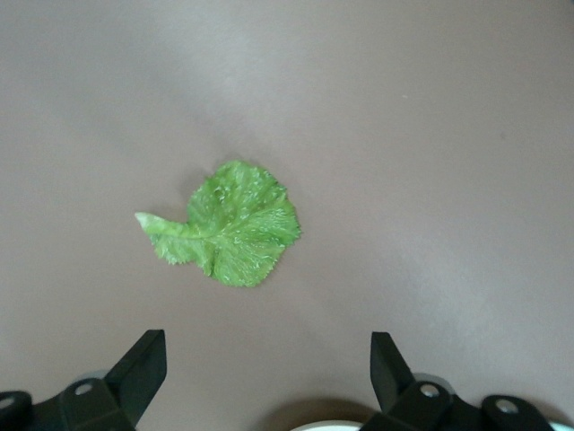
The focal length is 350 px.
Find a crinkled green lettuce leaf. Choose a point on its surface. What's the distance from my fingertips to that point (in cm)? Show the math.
Where the fingertips would meet: at (268, 350), depth ≈ 16.4 cm
Crinkled green lettuce leaf: at (242, 224), depth ≈ 36.1 cm
Forward = object depth - fingertip depth = 36.1 - 16.4 = 19.7 cm
Right of the fingertips ≈ -3.9 cm
Down from the fingertips ≈ -5.7 cm
Straight-line distance = sqrt(forward^2 + right^2 + down^2) = sqrt(19.7^2 + (-3.9)^2 + (-5.7)^2) = 20.9 cm
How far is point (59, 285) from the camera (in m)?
0.39
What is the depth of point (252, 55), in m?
0.34
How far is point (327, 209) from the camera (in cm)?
36.6
